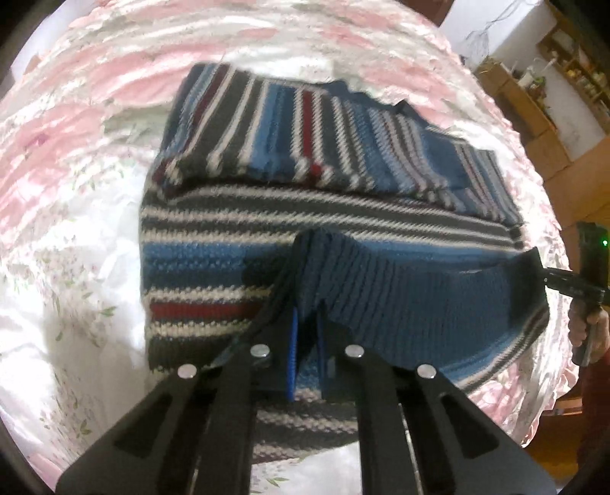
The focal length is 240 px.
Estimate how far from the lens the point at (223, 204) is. About 15.3 cm.
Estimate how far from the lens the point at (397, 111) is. About 30.5 cm.
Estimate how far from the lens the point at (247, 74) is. About 20.6 cm.
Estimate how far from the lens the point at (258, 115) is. About 19.4 cm.
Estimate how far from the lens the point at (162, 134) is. About 16.3 cm.
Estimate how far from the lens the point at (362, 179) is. About 20.4 cm.
